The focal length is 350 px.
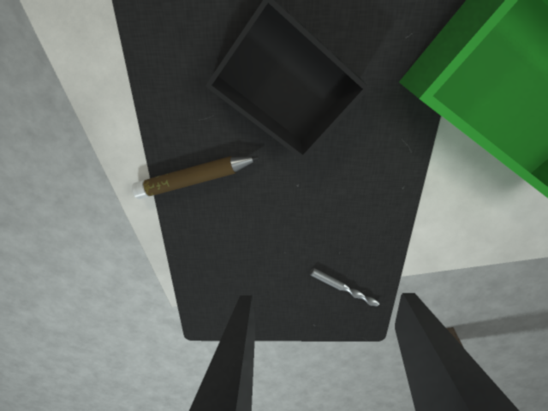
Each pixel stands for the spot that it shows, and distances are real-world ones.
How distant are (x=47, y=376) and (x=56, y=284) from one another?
2.105ft

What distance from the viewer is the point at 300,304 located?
474 millimetres

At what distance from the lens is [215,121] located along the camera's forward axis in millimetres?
342

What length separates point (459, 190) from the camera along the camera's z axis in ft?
1.251

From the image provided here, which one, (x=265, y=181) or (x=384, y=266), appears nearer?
(x=265, y=181)

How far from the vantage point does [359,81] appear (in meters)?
0.284

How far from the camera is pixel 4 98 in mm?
986

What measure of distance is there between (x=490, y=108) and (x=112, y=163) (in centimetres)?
37.3

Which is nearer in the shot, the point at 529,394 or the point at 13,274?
the point at 13,274

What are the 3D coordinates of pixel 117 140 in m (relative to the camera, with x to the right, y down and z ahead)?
(-0.156, -0.065, 0.355)

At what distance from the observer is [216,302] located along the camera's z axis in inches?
18.65

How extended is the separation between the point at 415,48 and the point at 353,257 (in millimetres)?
235

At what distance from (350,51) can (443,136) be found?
127mm

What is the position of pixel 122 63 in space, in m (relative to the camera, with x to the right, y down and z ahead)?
(-0.135, -0.126, 0.316)

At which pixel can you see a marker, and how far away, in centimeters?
(190,175), 35.4 centimeters

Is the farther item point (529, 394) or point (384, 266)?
point (529, 394)

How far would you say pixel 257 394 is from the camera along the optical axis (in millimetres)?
1745

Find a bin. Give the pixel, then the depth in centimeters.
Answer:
(492, 81), 31.7 centimeters

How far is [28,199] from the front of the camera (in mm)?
1159
